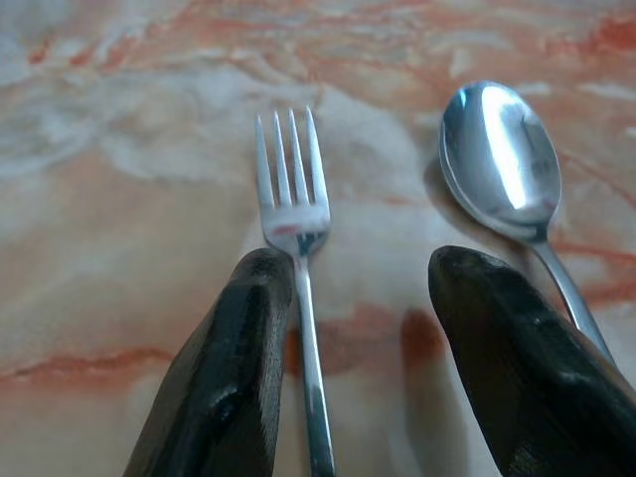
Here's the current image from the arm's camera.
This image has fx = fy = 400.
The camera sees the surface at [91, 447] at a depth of 9.2 centimeters.
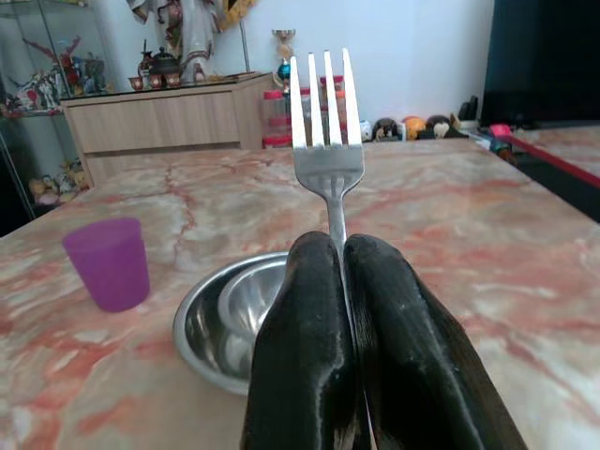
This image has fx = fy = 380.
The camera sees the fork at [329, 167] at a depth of 12.5 centimeters.
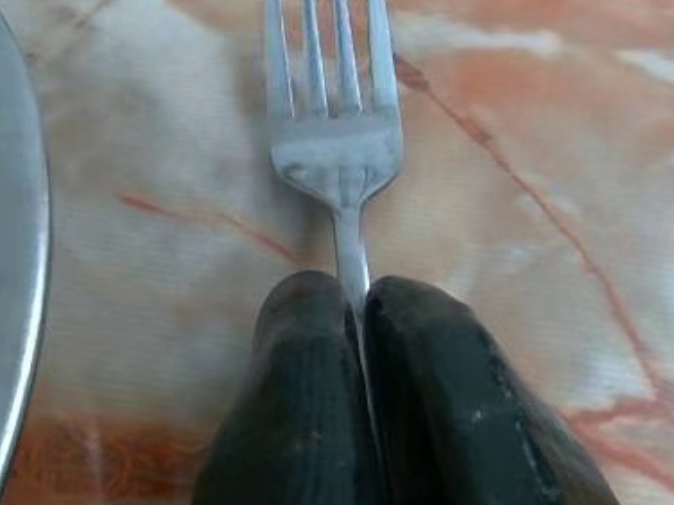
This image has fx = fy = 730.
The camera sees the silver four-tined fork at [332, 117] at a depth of 13.5 centimeters.
